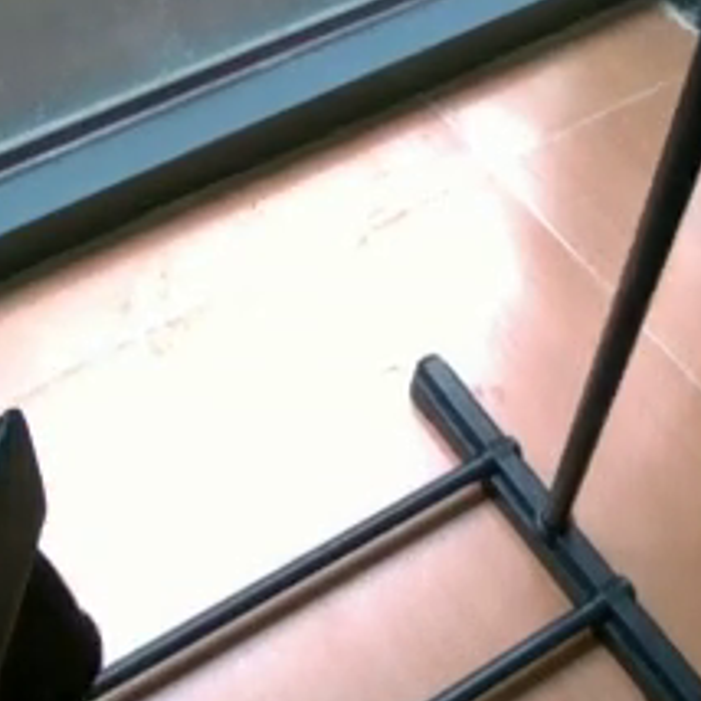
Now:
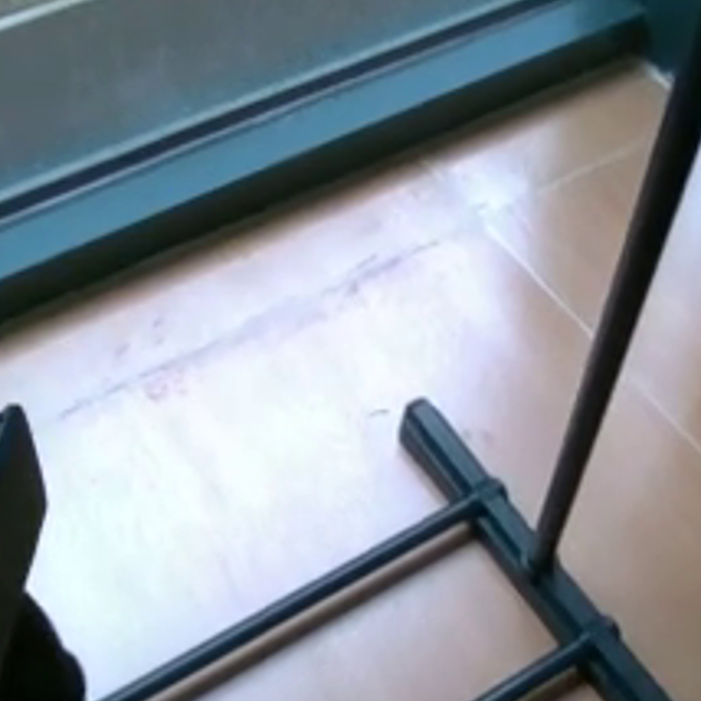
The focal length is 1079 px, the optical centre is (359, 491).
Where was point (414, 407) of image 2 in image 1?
[425, 364]
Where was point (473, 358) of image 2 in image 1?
[485, 310]
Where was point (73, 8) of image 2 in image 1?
out of view
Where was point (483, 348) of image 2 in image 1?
[495, 300]
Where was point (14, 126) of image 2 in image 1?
[14, 73]
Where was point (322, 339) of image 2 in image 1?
[332, 292]
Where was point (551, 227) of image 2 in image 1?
[567, 175]
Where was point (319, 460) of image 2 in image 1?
[330, 417]
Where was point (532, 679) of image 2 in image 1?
[547, 641]
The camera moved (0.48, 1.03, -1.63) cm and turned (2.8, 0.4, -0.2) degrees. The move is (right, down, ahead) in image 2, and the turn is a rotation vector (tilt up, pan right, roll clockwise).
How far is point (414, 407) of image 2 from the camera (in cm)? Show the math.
In image 1: (425, 364)
Lens distortion: small
Corrected for the turn = (425, 364) rotated by (-2.8, -0.4, 0.2) degrees = (418, 417)
Parallax in y = 417 - 407 = 10 px
Pixels from centre = 417 - 491 = -74 px
Depth = (focal length × move down - pixels from centre × move ahead) / parallax = (1079 × 1.03 - (-74) × (-1.63)) / 10 = (1111.37 - 120.62) / 10 = 990.75 / 10 = 99.1 cm
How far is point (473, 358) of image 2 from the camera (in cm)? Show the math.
In image 1: (485, 310)
Lens distortion: small
Corrected for the turn = (485, 310) rotated by (-2.8, -0.4, 0.2) degrees = (477, 364)
Parallax in y = 364 - 358 = 6 px, too small to triangulate
Estimated depth ≈ 108.3 cm
